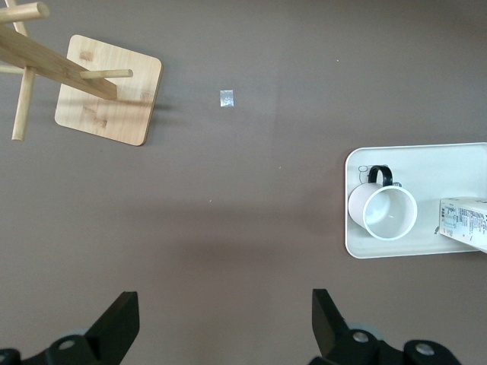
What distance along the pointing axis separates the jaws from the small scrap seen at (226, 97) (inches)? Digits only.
15.4
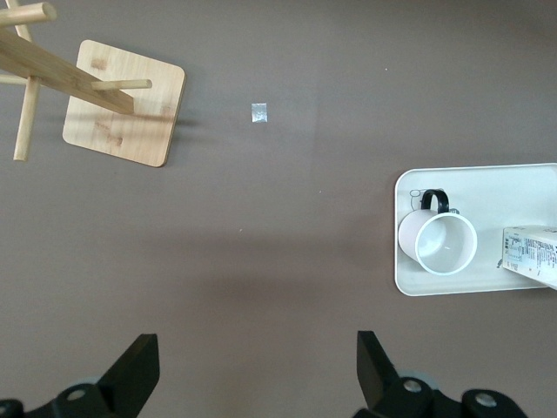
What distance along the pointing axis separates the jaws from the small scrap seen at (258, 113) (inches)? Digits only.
15.4
